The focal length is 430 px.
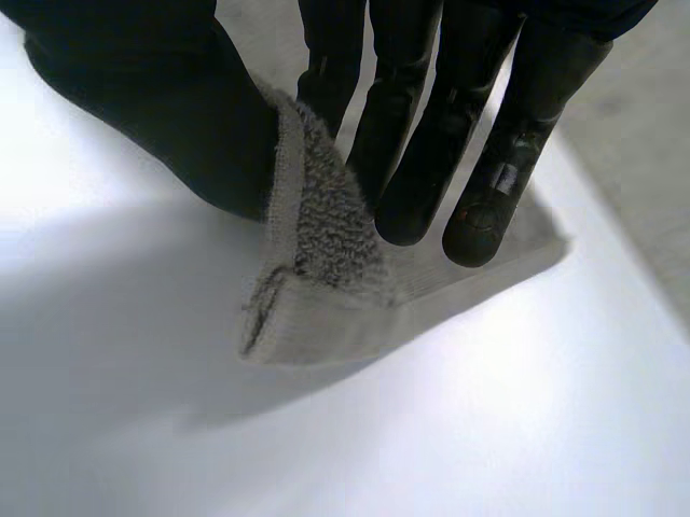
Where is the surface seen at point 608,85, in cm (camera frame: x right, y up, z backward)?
(34.8, 22.1, -54.7)

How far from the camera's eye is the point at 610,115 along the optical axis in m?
0.55

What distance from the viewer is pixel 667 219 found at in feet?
1.78

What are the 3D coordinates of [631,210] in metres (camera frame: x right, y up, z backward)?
(0.388, 0.059, -0.562)

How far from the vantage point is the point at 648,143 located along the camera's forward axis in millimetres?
534

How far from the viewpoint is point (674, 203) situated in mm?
533

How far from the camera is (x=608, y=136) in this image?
0.56 metres

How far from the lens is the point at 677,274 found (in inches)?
21.66

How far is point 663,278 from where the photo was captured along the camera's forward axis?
1.834 feet

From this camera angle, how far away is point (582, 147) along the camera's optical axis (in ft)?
1.91

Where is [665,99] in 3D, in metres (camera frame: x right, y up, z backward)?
(0.396, 0.190, -0.514)

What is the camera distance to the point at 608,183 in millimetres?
571
